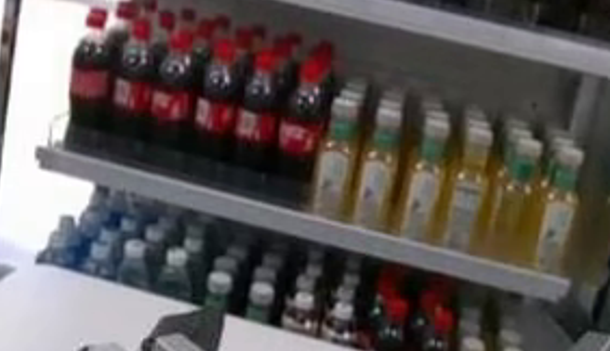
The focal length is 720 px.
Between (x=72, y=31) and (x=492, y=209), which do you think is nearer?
(x=492, y=209)

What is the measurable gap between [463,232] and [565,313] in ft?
0.647

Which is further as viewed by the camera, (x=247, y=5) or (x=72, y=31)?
(x=72, y=31)

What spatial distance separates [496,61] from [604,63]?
335 millimetres

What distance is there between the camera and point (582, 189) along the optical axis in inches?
43.69

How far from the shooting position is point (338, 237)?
1123mm

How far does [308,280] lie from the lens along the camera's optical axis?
124.7 cm

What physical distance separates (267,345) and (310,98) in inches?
22.88

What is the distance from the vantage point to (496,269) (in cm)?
109.5

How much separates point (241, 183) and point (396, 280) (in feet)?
1.062

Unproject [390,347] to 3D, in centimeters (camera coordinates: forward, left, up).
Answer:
(115.8, -13.9, -27.6)

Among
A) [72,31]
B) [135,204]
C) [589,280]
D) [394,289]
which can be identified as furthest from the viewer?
[72,31]

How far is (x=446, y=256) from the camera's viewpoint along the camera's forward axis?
1.103 m

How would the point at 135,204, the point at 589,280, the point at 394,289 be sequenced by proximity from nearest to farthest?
the point at 589,280, the point at 394,289, the point at 135,204

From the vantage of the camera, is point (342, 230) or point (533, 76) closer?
point (342, 230)

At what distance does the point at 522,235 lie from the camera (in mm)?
1117

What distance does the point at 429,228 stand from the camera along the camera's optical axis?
1132 mm

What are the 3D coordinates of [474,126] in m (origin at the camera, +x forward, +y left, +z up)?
(1.137, -0.274, 0.079)

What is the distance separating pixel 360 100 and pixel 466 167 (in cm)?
20.4

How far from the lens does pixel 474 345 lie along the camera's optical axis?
1149 millimetres

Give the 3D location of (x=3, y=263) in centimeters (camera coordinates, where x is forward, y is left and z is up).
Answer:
(184.0, 76.1, -22.0)

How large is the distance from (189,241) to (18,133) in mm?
760

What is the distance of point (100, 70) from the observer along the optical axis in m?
1.147
